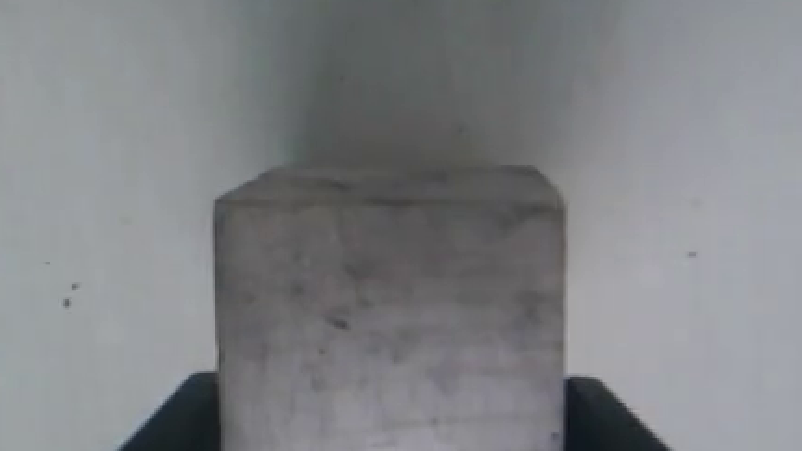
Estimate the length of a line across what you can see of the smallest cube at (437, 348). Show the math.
True size ~ 3.5 cm
Edge pixels: (219, 348), (563, 348)
Size in pixels = 563 - 219 = 344 px
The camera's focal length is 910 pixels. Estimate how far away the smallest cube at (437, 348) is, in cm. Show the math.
Distance from the camera = focal length * true size / size in pixels = 910 * 3.5 / 344 = 9.3 cm
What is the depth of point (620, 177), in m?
0.150
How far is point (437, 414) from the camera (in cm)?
9.3
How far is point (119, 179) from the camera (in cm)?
15.1
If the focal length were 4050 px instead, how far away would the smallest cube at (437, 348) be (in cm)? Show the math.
Distance from the camera = focal length * true size / size in pixels = 4050 * 3.5 / 344 = 41.2 cm
